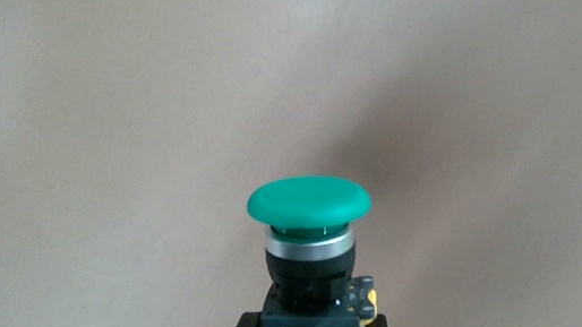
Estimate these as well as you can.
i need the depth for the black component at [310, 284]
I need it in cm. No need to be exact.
13 centimeters

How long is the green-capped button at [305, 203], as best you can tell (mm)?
38 millimeters

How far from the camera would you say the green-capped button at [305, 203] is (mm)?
132 millimeters

